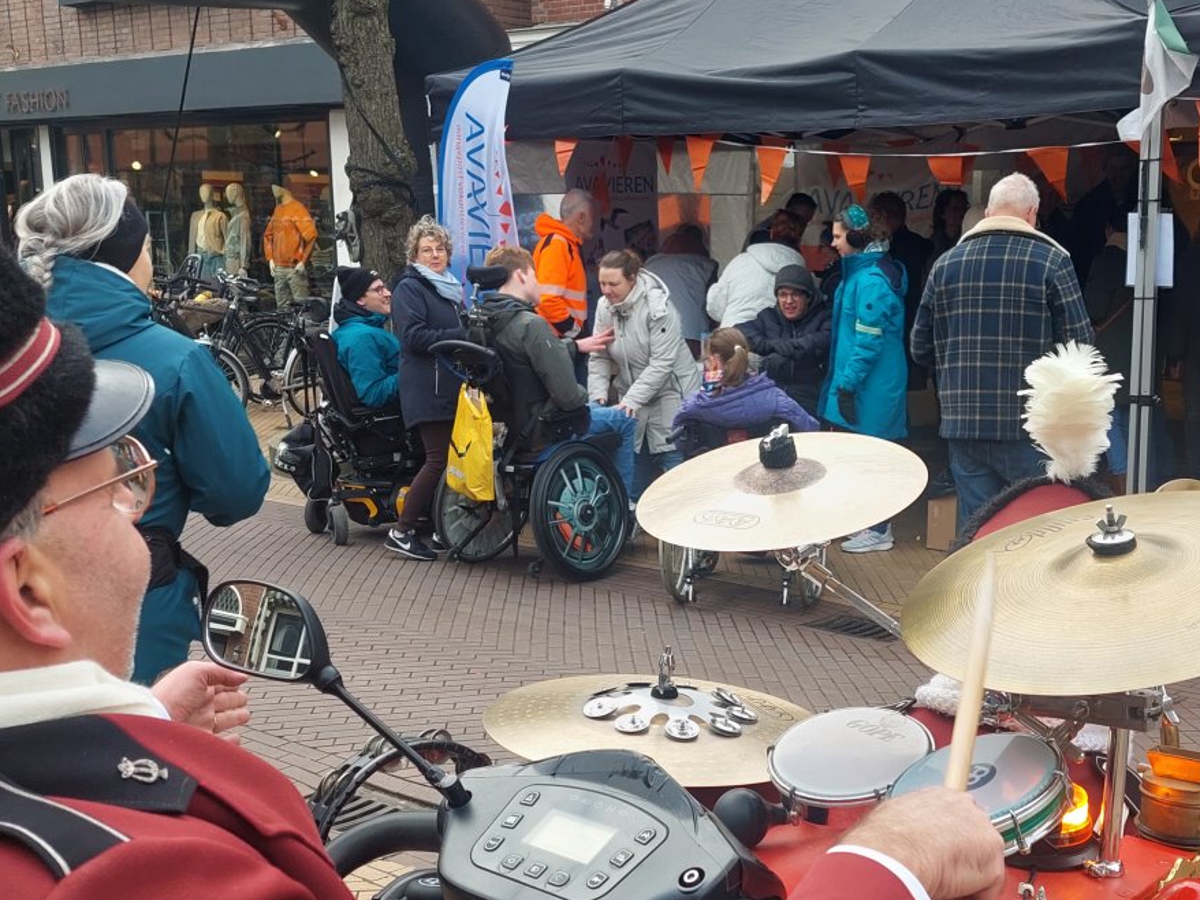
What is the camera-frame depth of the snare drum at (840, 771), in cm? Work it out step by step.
Edges: (775, 786), (925, 727)
True size across the view ~ 21.9 cm
Size in pixels = sqrt((925 - 775)**2 + (786 - 727)**2) = 161 px
Focal length ~ 1520 px
Depth = focal length * true size / size in pixels = 1520 * 21.9 / 161 = 206.8 cm
